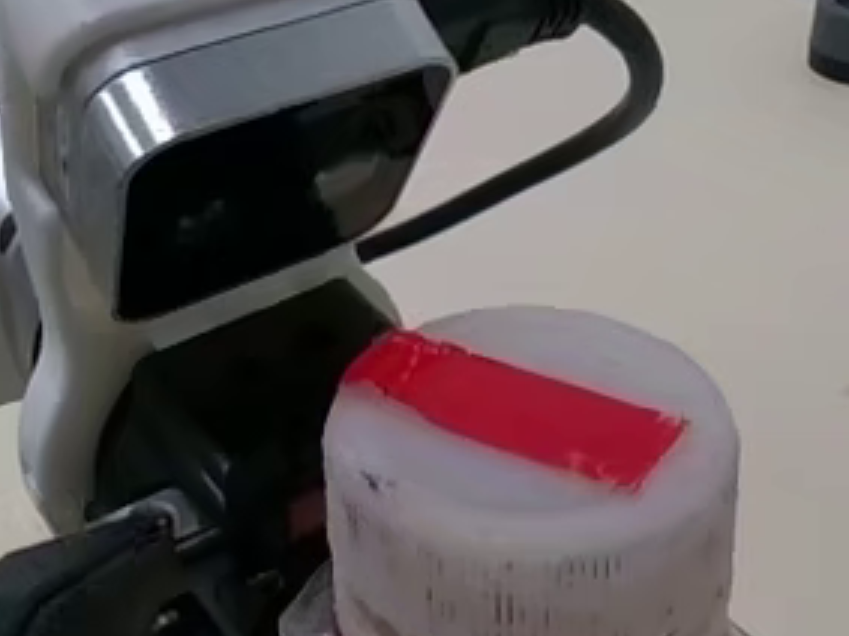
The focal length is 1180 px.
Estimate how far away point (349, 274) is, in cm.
19.1
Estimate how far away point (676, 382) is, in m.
0.125
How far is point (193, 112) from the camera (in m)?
0.127
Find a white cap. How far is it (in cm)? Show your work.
Pixel: (502, 577)
Edge pixels: (328, 526), (733, 526)
Size in pixels = 733 - 328 = 405 px
Actual size ≈ 4.2 cm
Depth = focal length · actual size / size in pixels = 1180 · 4.2 / 405 = 12.2 cm
